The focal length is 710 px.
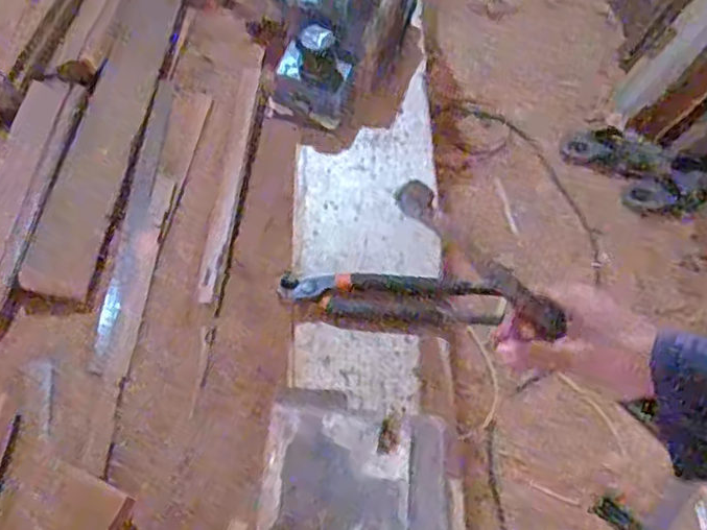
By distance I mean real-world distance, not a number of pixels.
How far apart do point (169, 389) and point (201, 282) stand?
0.758ft

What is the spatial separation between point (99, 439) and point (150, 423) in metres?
0.087

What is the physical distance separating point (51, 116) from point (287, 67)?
999mm

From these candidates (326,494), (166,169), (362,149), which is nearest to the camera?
(326,494)

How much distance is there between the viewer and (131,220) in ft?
4.650

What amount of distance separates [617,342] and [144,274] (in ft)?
3.471

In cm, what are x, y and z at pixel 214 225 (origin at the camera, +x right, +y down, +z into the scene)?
(-28.7, -8.1, 145.5)

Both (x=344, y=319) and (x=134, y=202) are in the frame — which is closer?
(x=344, y=319)

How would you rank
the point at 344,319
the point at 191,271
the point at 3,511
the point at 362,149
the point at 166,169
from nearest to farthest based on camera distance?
the point at 344,319 < the point at 362,149 < the point at 3,511 < the point at 191,271 < the point at 166,169

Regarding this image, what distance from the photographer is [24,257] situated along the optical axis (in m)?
1.281

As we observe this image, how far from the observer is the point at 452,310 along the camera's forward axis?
2.098 feet

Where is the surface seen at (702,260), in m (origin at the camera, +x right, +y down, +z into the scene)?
(0.242, -0.003, 0.499)

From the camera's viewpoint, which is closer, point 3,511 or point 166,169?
point 3,511

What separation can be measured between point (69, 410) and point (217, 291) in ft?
1.135

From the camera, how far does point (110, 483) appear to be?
3.712ft

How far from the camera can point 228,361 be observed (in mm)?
1298

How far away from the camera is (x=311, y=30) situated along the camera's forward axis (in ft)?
2.315

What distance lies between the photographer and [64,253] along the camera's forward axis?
1.332m

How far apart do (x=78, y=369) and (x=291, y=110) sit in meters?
0.722

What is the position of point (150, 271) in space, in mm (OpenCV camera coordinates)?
(-401, 13, 1391)

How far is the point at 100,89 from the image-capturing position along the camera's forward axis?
62.07 inches

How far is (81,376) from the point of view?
48.20 inches

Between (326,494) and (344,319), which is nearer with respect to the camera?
(326,494)
